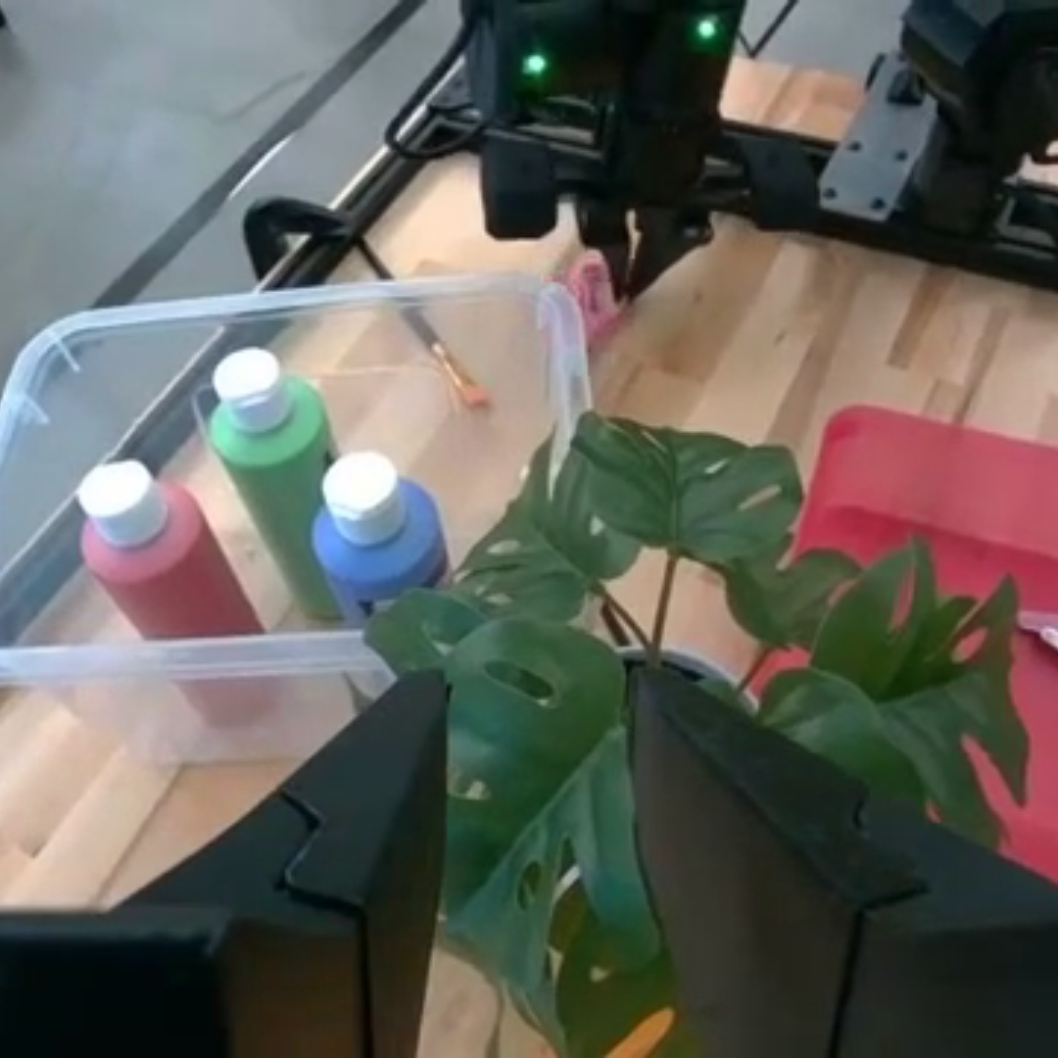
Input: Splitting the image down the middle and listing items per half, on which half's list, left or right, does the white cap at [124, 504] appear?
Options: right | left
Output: left
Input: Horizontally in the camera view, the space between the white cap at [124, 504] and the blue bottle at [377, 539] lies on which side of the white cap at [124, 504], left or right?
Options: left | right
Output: right
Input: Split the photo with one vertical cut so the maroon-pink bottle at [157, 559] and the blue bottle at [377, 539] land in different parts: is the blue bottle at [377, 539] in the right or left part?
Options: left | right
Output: right
